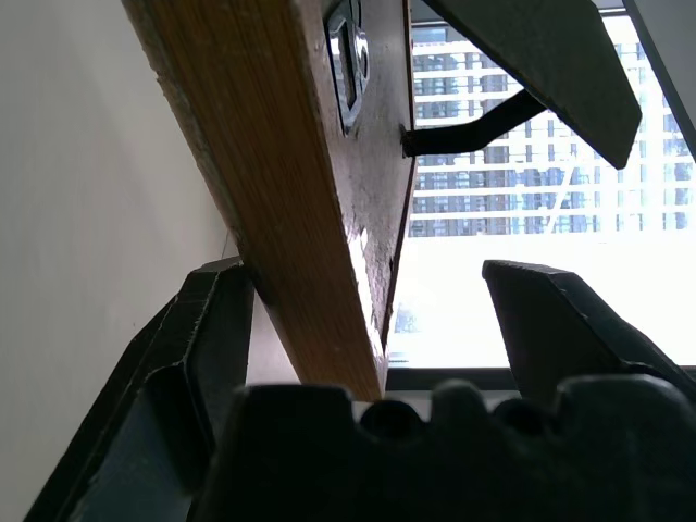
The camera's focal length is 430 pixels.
Q: distance camera the spot at column 271, row 22
A: 6.2 cm
Q: How far off is the spot at column 271, row 22 from the spot at column 52, row 49?
A: 16.2 cm
Q: Give the range difference of the spot at column 52, row 49 relative to the spot at column 272, row 286.
A: 7.9 cm
Q: The spot at column 160, row 326 to the spot at column 564, row 409, how far?
A: 6.4 cm
Q: The spot at column 373, row 491 closer than the spot at column 78, row 264? Return a boolean.
A: true
Q: Can you tell how far the spot at column 160, row 326 is from the camera?
A: 6.8 cm
